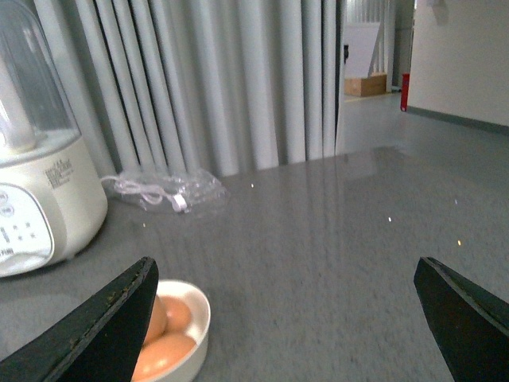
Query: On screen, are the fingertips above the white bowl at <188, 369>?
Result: yes
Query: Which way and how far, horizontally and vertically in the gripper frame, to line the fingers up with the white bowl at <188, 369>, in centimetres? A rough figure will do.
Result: left: 7 cm, down: 19 cm
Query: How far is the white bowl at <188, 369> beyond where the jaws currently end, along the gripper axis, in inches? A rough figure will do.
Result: 3 in
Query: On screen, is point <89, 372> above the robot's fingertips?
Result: no
